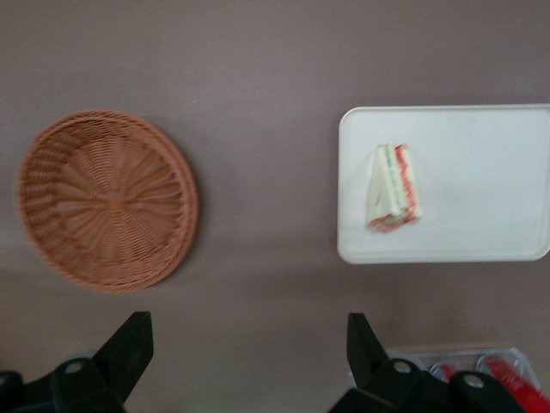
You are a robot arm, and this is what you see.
TCP correction for the sandwich: 19.5 centimeters right / 2.8 centimeters up
fingertips to the sandwich along approach axis: 36.5 centimeters
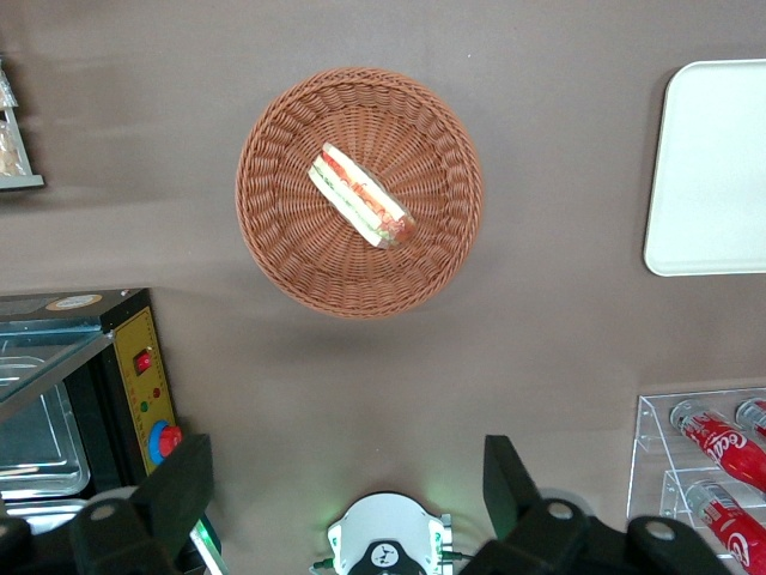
fingertips to the sandwich along approach axis: 36.5 centimeters
